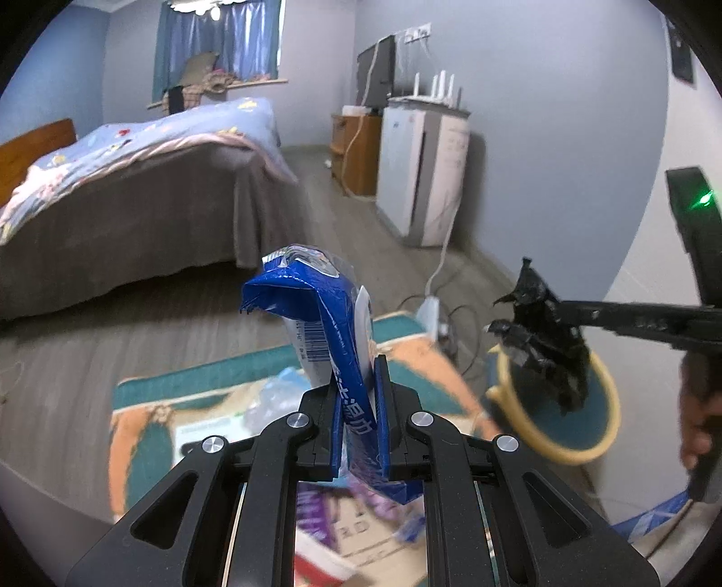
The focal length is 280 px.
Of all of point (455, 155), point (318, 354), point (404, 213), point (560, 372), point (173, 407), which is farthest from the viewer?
point (404, 213)

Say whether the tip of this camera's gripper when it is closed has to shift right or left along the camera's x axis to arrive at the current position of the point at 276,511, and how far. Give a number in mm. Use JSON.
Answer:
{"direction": "left", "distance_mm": 18}

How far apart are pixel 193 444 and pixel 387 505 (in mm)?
228

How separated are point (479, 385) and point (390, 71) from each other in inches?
58.78

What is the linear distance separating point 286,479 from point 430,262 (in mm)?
1080

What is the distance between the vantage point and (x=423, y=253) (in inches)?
44.59

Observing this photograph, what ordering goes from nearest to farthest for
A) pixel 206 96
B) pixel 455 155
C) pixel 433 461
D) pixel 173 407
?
pixel 433 461
pixel 173 407
pixel 455 155
pixel 206 96

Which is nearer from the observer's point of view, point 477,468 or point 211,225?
point 477,468

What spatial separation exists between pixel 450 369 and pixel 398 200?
0.889 m

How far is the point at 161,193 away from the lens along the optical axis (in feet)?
1.878

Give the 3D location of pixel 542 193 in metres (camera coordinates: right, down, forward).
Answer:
(0.571, -0.331, 0.701)

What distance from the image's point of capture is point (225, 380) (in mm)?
340

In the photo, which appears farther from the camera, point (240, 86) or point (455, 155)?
point (240, 86)

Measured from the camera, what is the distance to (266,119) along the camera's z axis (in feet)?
3.078

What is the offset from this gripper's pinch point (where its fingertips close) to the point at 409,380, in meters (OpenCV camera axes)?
(0.067, 0.080, 0.240)

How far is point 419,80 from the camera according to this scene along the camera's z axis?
3.736ft

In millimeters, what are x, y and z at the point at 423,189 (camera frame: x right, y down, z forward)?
(241, -422, 1006)

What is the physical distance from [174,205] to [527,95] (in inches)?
44.76

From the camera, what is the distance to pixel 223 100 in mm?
2155

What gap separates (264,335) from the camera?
2.393ft

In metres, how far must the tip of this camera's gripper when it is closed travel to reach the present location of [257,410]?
0.177

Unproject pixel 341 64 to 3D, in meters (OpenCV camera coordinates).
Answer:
(-0.230, -2.612, 2.287)

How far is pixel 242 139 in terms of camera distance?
0.599 m

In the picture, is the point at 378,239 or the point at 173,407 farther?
the point at 378,239

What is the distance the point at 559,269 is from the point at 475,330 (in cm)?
33.7

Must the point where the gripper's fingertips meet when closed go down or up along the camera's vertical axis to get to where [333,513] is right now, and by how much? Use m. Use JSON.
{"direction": "down", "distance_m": 0.197}

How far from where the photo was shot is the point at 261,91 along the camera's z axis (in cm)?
226.8
